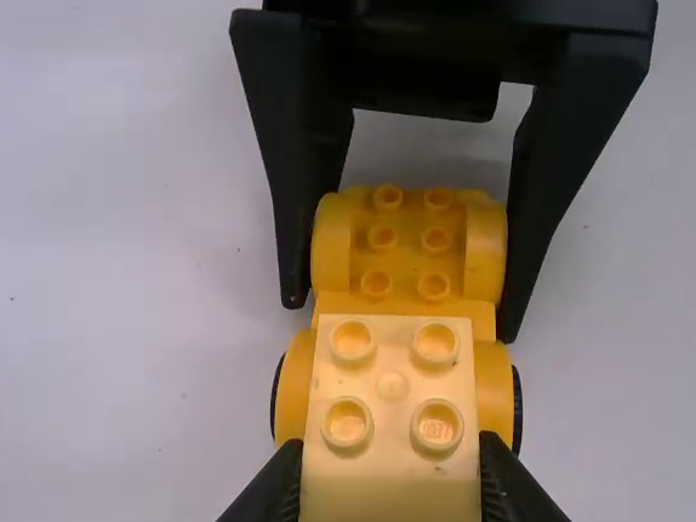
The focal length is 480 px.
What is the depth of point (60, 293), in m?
0.164
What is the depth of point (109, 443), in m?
0.137
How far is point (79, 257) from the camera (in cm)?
17.2
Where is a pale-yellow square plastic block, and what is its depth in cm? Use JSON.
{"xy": [392, 435], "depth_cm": 8.5}
